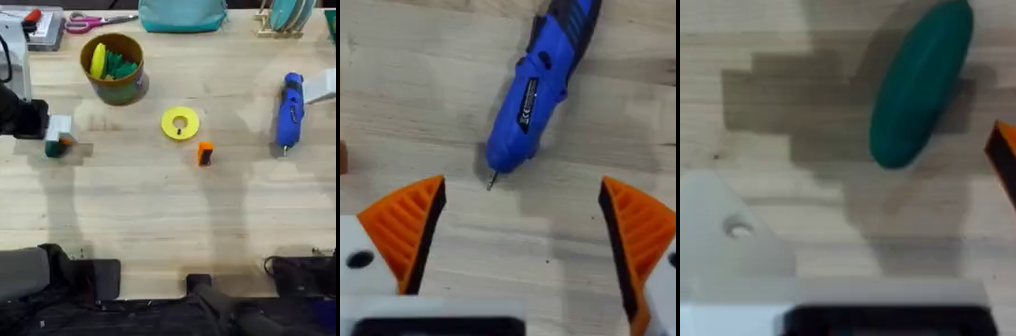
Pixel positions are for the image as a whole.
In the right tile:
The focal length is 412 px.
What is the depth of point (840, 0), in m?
0.20
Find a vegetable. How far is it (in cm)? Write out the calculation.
Location: (922, 82)
Edge pixels: (889, 64), (952, 96)
Apparent size = sqrt((952 - 889)**2 + (96 - 64)**2) = 71 px
Real size ~ 3.3 cm
Distance = focal length * real size / apparent size = 412 * 3.3 / 71 = 19.1 cm
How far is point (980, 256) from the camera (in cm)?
25.4
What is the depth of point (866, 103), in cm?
22.0
